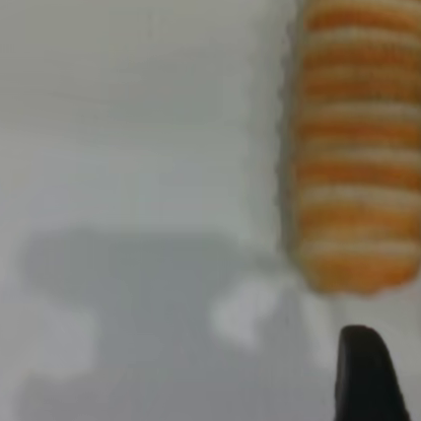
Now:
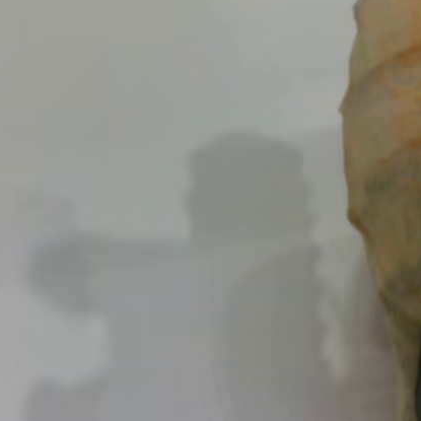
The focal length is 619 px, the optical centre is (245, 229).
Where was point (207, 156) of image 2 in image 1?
out of view
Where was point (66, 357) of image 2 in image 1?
[239, 68]
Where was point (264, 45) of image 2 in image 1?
out of view
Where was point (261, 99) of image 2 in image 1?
out of view
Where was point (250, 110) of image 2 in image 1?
out of view
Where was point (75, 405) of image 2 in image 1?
[239, 111]
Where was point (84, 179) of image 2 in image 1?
out of view
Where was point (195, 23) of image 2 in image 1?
out of view
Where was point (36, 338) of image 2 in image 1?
[217, 43]
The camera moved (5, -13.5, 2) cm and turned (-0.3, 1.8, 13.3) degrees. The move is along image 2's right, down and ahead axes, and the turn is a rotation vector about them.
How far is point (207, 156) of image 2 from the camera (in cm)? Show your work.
In image 1: out of view, so can't triangulate
Depth: about 30.5 cm
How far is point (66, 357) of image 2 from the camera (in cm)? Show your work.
In image 1: (239, 68)
Lens distortion: small
Without the rotation = (239, 68) rotated by (0.3, -1.8, -13.3) degrees = (182, 72)
Parallax in y = 72 - 357 = -285 px
Pixels from centre = 72 - 229 = -157 px
Depth = (focal length * move down - pixels from centre * move ahead) / parallax = (619 * (-13.5) - (-157) * 2) / (-285) = (-8356.5 - (-314)) / (-285) = -8042.5 / (-285) = 28.2 cm
